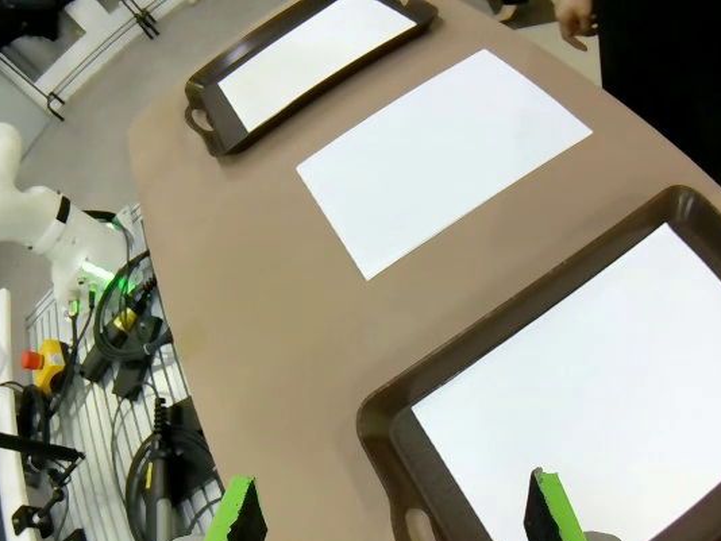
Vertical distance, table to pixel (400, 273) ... 0.0 inches.
